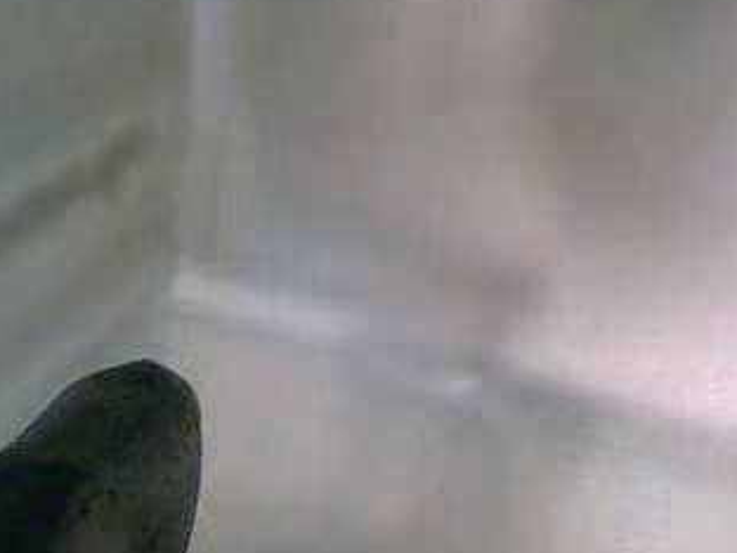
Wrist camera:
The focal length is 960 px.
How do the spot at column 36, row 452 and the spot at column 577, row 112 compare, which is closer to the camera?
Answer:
spot at column 36, row 452
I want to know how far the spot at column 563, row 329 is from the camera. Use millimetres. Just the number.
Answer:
302
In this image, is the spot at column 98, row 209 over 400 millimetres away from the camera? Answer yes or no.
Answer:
no
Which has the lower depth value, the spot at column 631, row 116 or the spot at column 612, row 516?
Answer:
spot at column 631, row 116
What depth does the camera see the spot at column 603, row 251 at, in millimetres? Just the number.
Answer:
288
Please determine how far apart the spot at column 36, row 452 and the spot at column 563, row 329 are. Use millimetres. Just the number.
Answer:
241
